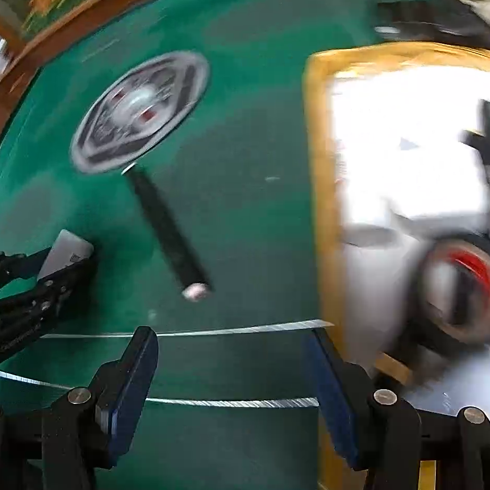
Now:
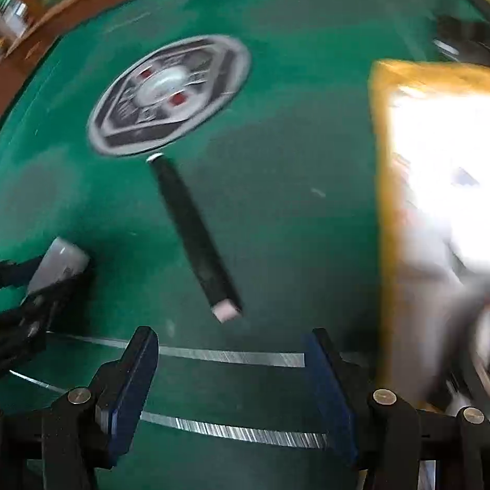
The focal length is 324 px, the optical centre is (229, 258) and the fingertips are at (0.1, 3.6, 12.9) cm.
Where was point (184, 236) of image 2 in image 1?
[158, 232]
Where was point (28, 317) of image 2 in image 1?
[39, 300]
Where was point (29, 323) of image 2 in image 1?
[41, 303]
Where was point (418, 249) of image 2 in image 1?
[357, 213]
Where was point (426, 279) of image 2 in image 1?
[369, 240]
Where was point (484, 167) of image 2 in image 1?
[424, 131]
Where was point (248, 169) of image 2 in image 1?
[211, 168]
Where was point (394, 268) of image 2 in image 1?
[337, 234]
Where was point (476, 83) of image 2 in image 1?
[413, 57]
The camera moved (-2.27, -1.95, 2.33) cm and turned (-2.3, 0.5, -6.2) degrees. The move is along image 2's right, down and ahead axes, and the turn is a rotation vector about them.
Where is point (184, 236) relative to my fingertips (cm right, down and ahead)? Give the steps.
Same point in image 1: (158, 232)
Lens distortion: small
With the camera's turn undone = (158, 232) rotated by (2.3, -0.5, 6.2) degrees = (159, 211)
Disparity in x = 159 - 184 = -25 px
Pixels from centre = 159 - 229 = -70 px
Depth = (focal length * move right - pixels from centre * move ahead) / disparity = (324 * (-2.27) - (-70) * 2.33) / (-25) = (-735.48 - (-163.1)) / (-25) = -572.38 / (-25) = 22.9 cm
Right of the camera = (x - centre x) * depth / focal length = (184 - 229) * 22.9 / 324 = -3.2 cm
Down from the camera = (y - centre y) * depth / focal length = (236 - 258) * 22.9 / 324 = -1.6 cm
From the fingertips = (right, down, depth) - fingertips = (-3.2, -1.6, 22.9) - (0.1, 3.6, 12.9) = (-3.3, -5.2, 10.0) cm
Between the fingers? no
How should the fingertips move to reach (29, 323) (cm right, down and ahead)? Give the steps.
Same point in image 1: (41, 303)
Lens distortion: too large to triangulate
Depth ~ 17.5 cm
Right of the camera ~ -12.8 cm
Down from the camera ~ 4.2 cm
From the fingertips = (right, down, depth) - fingertips = (-12.8, 4.2, 17.5) - (0.1, 3.6, 12.9) = (-12.9, 0.6, 4.6) cm
Between the fingers? no
